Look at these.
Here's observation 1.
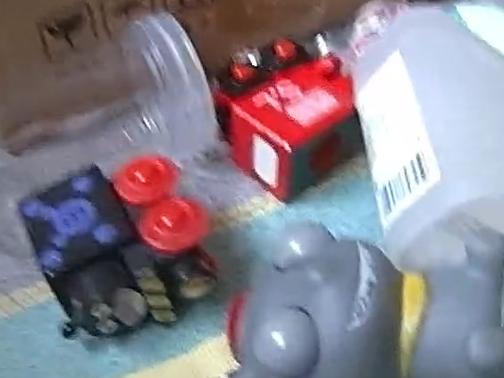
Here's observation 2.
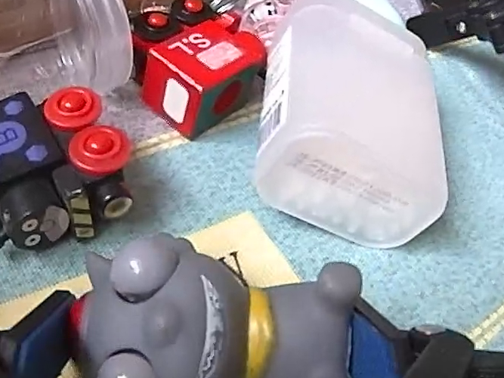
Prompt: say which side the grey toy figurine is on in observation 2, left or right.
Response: Left.

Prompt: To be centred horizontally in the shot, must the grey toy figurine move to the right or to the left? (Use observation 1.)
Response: Left.

